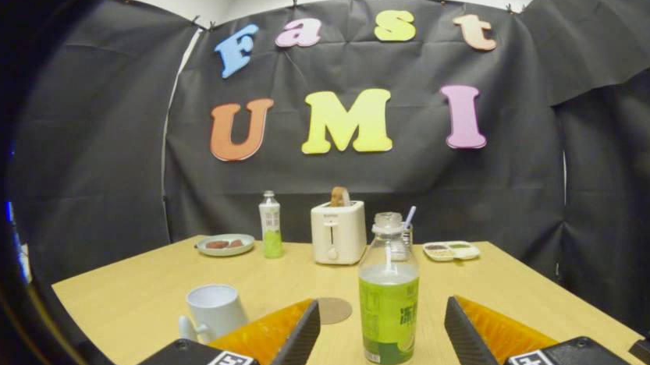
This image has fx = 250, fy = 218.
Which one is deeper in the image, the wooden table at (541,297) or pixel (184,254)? pixel (184,254)
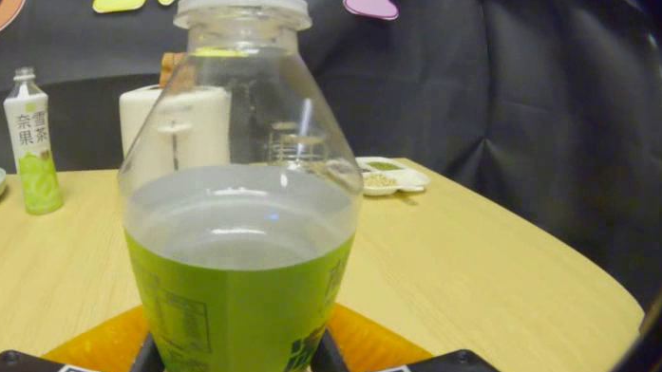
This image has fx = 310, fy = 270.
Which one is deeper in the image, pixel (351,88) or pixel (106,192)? pixel (351,88)
